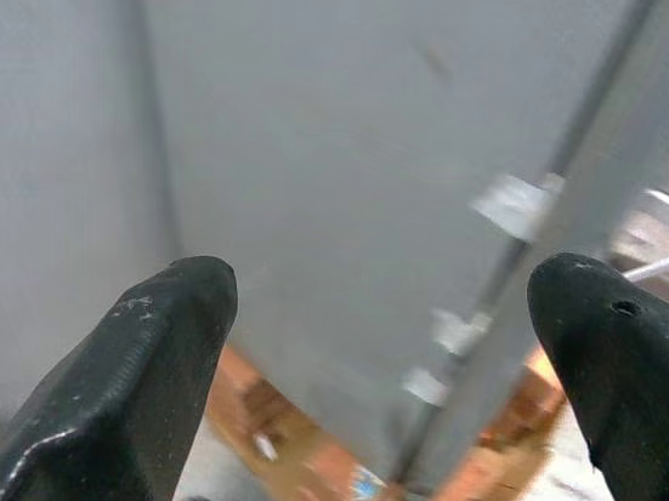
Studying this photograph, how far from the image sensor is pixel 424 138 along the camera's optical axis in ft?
0.923

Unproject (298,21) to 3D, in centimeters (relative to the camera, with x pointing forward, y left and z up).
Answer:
(31.8, 2.3, 14.7)

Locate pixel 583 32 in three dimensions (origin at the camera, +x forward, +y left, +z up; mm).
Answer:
(199, -102, 90)

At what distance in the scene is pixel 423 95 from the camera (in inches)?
10.63

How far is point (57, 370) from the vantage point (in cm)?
6.3

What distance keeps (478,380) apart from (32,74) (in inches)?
20.36

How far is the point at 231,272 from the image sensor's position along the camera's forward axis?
0.104m

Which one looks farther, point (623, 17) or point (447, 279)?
point (447, 279)

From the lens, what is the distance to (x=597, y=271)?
87 millimetres

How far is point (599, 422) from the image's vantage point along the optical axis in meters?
0.075

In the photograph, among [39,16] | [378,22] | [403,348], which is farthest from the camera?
[39,16]

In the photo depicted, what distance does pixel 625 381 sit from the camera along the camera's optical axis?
0.069 metres

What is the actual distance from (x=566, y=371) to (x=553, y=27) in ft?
0.572

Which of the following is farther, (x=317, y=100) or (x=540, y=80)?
(x=317, y=100)

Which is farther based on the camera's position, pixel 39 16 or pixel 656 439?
pixel 39 16

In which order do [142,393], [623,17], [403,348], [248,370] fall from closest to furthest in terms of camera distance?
[142,393]
[623,17]
[403,348]
[248,370]

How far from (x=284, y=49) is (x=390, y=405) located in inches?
11.97

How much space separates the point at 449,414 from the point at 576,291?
1.107ft

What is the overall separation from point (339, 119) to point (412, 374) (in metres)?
0.204

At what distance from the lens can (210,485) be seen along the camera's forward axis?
31.79 inches

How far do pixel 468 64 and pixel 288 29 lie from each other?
14.0cm

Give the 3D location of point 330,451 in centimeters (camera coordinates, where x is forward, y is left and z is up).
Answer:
(61.8, 0.5, -25.5)

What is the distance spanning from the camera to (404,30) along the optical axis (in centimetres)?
26.1
